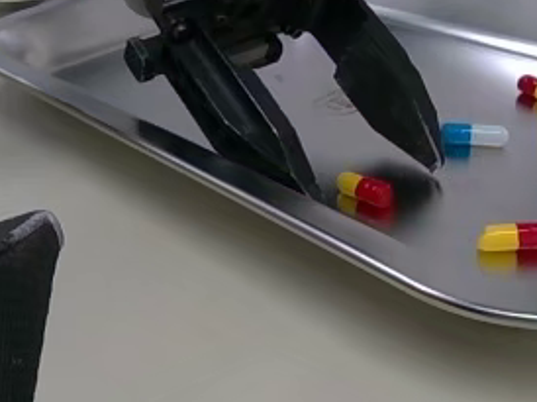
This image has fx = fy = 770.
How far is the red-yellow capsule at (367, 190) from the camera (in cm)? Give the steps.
Real span ≈ 1.8 cm
Opposite edges: (338, 183), (393, 197)
Apparent span = √((393 - 338)² + (197 - 183)²) = 57 px
Depth = focal length · real span / apparent span = 770 · 1.8 / 57 = 24.3 cm
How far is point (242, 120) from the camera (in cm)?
23.0
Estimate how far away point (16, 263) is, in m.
0.09
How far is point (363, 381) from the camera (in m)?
0.17
